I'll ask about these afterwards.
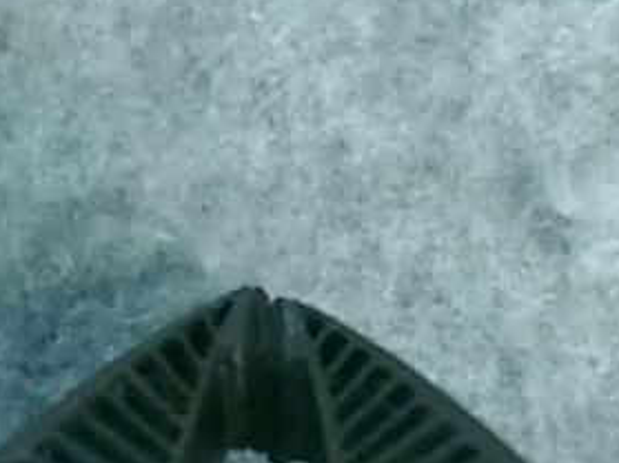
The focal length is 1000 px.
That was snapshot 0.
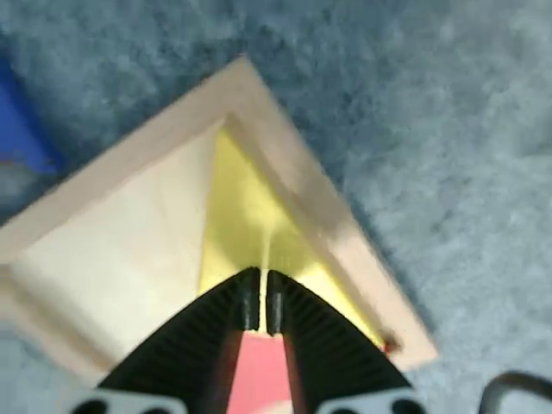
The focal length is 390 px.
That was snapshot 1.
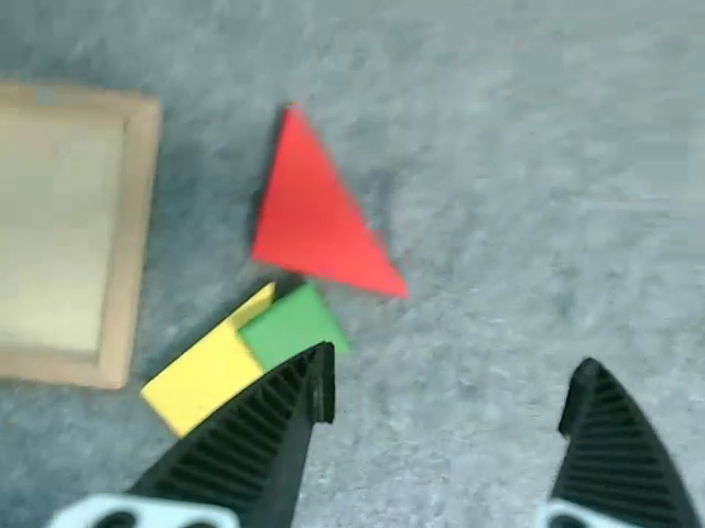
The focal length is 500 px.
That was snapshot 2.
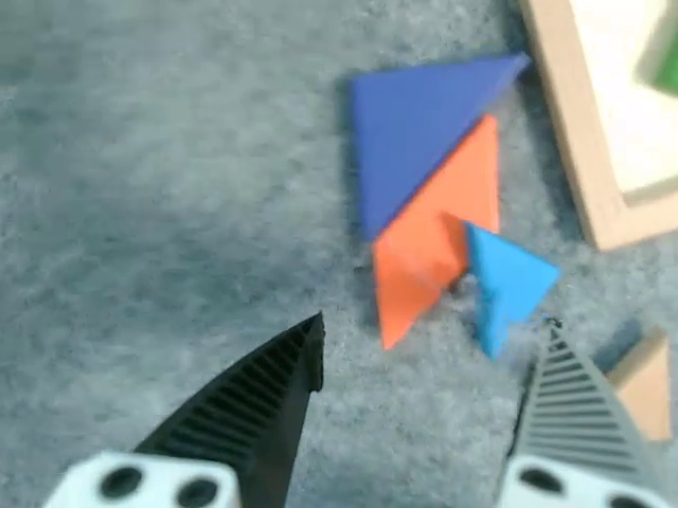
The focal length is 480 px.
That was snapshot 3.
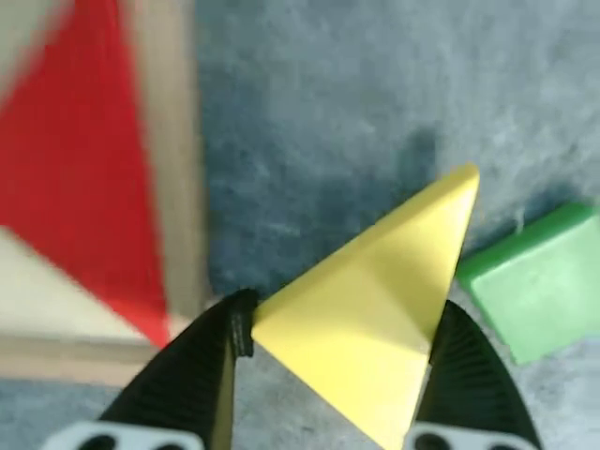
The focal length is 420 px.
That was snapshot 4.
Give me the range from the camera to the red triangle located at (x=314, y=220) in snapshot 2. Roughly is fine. about 21 cm
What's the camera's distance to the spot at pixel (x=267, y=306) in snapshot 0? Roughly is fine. about 14 cm
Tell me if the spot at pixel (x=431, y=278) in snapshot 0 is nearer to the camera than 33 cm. yes
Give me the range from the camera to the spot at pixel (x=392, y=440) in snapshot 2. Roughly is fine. about 22 cm
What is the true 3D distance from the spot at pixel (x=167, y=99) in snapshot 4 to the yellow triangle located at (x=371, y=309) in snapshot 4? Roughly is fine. about 7 cm
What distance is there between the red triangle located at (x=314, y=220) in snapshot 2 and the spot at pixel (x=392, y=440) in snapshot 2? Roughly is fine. about 10 cm
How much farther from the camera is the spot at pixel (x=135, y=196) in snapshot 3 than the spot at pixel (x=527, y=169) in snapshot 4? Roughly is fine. 5 cm
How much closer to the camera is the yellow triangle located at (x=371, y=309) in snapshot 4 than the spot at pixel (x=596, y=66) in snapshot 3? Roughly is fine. 2 cm
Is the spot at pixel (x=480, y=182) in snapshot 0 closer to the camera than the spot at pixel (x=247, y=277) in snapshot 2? yes
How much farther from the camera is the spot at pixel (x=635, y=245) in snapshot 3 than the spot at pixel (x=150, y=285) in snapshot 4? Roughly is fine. 2 cm
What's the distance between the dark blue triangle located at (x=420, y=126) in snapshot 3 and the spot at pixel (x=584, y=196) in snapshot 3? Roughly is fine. about 5 cm
